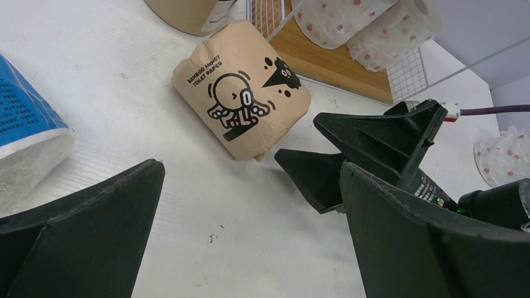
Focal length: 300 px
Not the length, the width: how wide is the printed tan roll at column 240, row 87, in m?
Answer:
0.114 metres
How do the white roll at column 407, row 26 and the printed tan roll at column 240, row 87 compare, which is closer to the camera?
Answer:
The printed tan roll
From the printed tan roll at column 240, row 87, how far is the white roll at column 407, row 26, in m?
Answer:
0.316 metres
